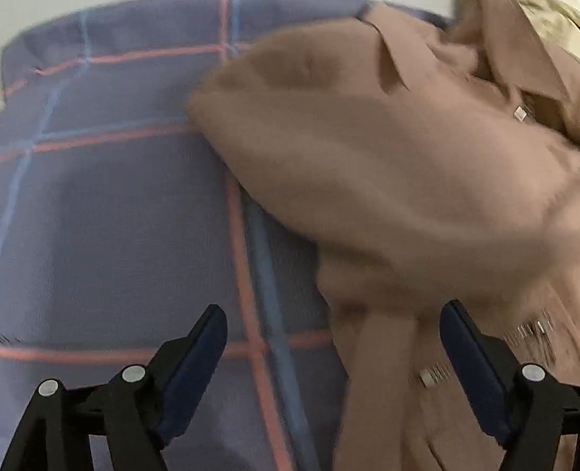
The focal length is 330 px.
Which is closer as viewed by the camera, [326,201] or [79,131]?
[326,201]

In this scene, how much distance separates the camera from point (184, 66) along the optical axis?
244mm

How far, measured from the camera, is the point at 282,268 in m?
0.162

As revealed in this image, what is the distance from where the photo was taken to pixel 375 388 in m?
0.122

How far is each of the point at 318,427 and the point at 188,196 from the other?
136 millimetres

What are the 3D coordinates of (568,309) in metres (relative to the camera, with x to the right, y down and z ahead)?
(0.175, 0.052, 0.147)

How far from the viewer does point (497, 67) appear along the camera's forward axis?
24.9 centimetres

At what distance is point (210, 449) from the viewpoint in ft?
0.378

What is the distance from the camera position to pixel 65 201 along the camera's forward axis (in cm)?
16.7

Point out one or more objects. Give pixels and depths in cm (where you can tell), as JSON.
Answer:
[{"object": "dusty-pink zip jacket", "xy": [410, 174]}, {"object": "purple checked cloth", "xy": [91, 227], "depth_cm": 16.1}]

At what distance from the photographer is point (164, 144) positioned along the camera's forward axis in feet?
0.644

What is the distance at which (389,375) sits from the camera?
0.123 m

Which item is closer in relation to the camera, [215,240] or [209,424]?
[209,424]

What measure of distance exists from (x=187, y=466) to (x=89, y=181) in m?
0.167

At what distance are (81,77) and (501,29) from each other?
42.0 centimetres

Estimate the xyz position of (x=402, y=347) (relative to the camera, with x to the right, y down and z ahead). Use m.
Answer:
(0.047, 0.049, 0.128)

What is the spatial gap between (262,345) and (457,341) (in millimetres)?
85

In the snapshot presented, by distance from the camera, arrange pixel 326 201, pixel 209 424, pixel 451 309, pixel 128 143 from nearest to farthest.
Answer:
pixel 451 309
pixel 209 424
pixel 326 201
pixel 128 143
